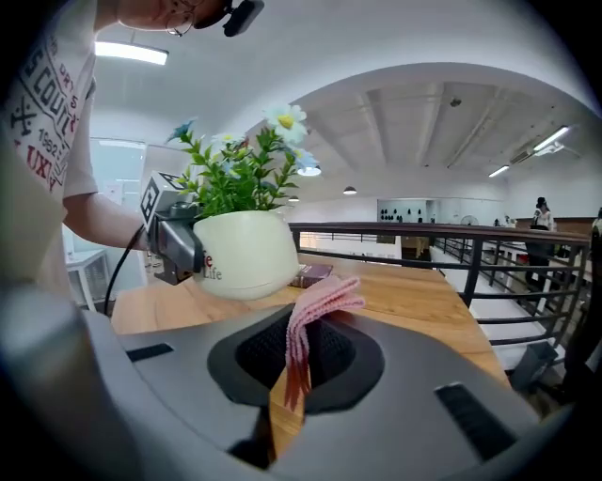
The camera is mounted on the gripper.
Is the spot at x=235, y=177 farther from the camera than the cloth at x=320, y=305, or is it the other way around?
A. the spot at x=235, y=177 B. the cloth at x=320, y=305
A.
In this image, which is closer: the spot at x=293, y=232 or the cream pot at x=242, y=254?
A. the cream pot at x=242, y=254 B. the spot at x=293, y=232
A.
Could you estimate how far the spot at x=336, y=183 is from the camera?
A. 5908 mm B. 31096 mm C. 17876 mm D. 10277 mm
A.
Which is nearer in depth, the spot at x=369, y=314 or the spot at x=365, y=157?
A. the spot at x=365, y=157 B. the spot at x=369, y=314
B.
